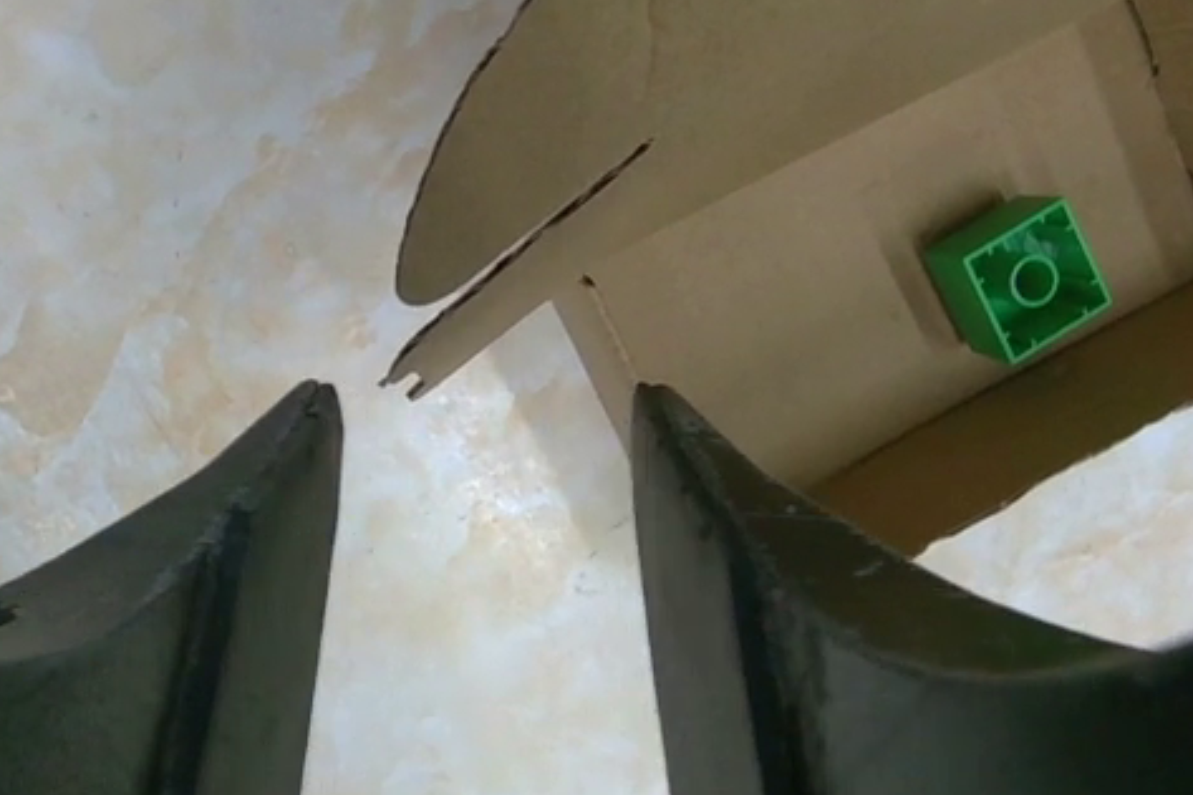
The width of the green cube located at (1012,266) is 3.8 cm.
